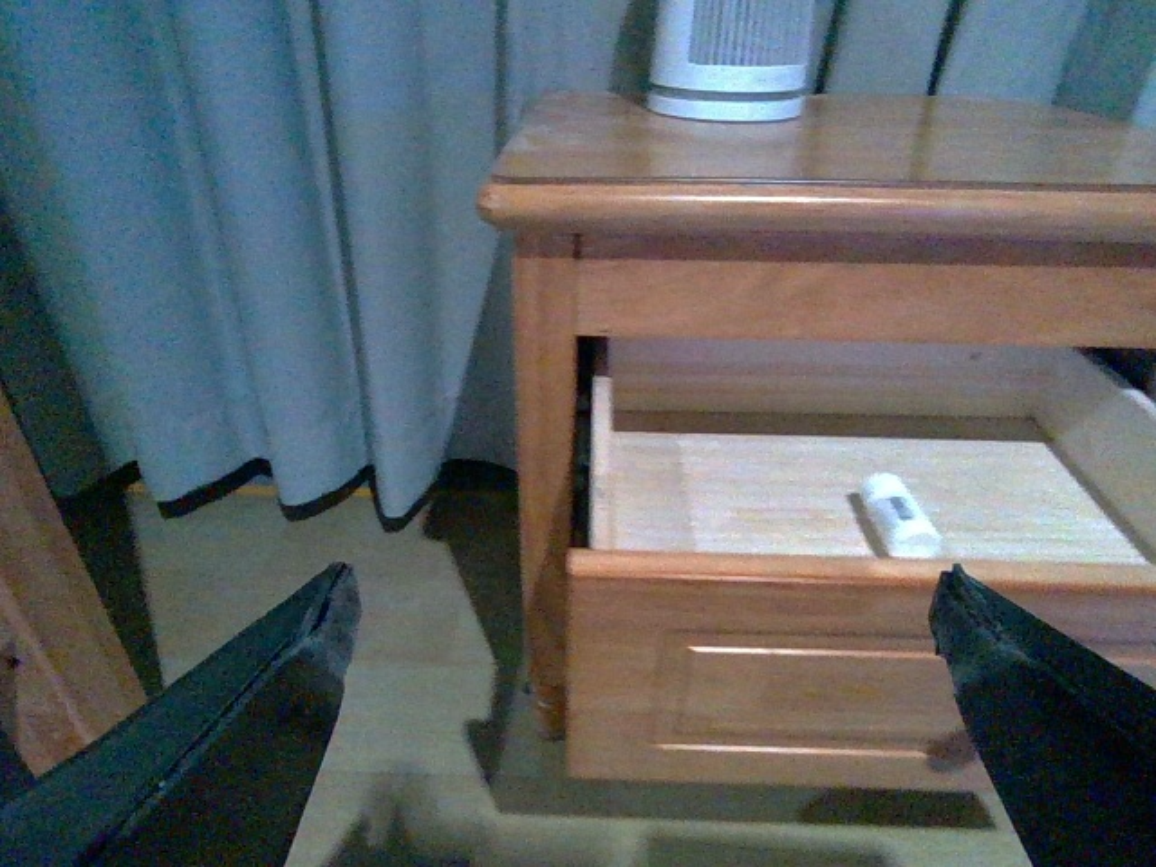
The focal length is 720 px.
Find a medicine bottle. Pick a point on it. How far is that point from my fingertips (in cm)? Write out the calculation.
Where the fingertips would meet: at (640, 596), depth ≈ 10.2 cm
Medicine bottle: at (896, 515), depth ≈ 41.0 cm
Ahead = object depth - fingertip depth = 41.0 - 10.2 = 30.8 cm
Right of the fingertips ≈ 17.3 cm
Down from the fingertips ≈ 2.0 cm
Straight-line distance = √(ahead² + right² + down²) = √(30.8² + 17.3² + 2.0²) = 35.4 cm
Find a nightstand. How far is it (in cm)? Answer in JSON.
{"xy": [544, 416], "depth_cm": 41.7}
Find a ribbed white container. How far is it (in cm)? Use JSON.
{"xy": [730, 55], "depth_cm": 52.5}
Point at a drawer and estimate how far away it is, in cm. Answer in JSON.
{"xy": [848, 633], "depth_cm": 30.5}
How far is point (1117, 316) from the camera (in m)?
0.380
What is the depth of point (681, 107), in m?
0.551
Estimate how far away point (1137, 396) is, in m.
0.427
